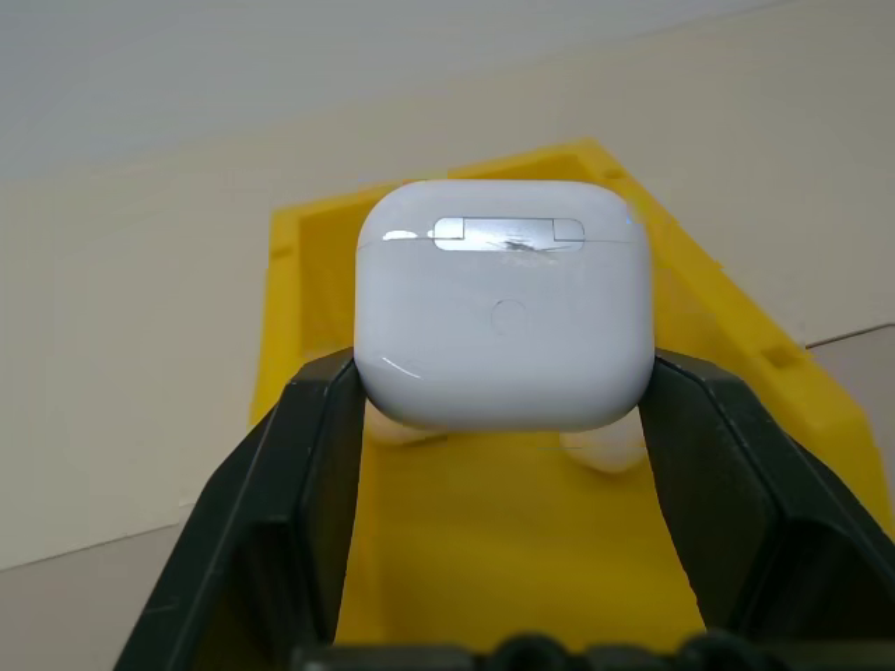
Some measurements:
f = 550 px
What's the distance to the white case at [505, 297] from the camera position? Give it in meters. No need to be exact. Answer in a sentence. The camera is separated from the white case at [505, 297] by 0.09 meters.
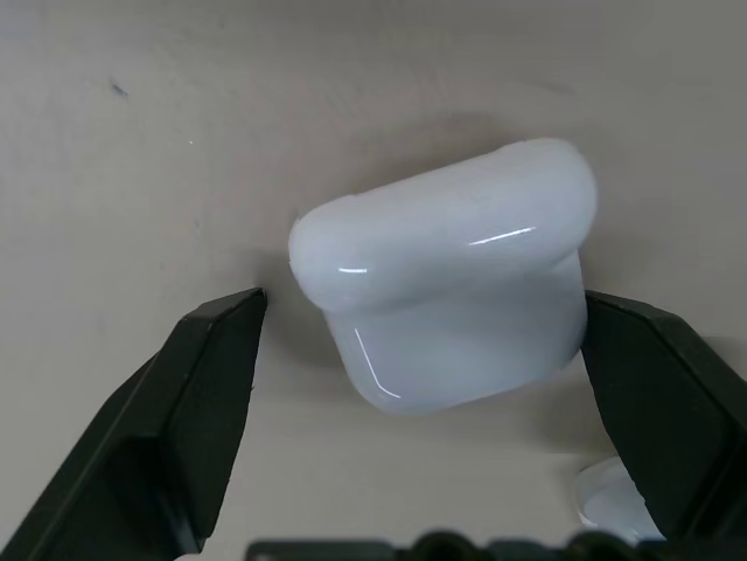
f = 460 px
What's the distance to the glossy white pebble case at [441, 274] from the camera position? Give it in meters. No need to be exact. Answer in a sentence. The camera is separated from the glossy white pebble case at [441, 274] by 0.08 meters.
